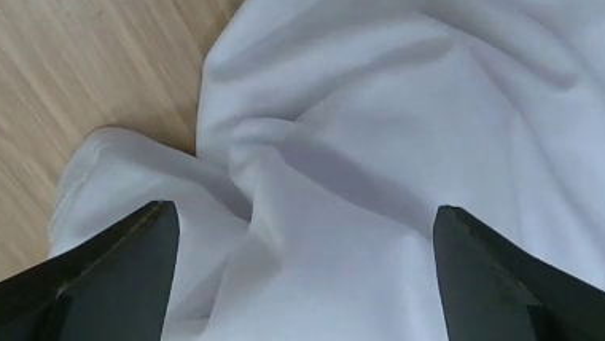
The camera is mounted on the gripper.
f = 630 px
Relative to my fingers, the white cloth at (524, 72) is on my right.
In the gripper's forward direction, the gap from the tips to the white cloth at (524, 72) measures 9.4 cm.
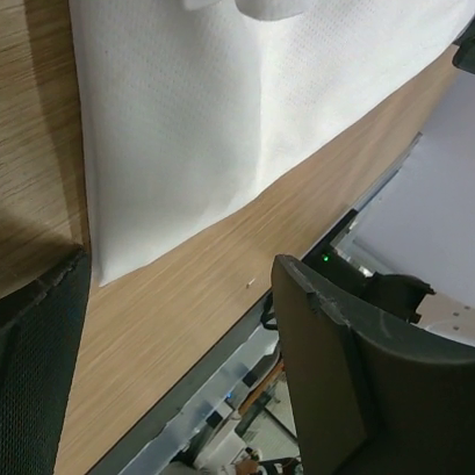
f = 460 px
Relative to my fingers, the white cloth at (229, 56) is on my right.
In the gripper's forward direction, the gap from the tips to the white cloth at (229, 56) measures 2.0 cm.
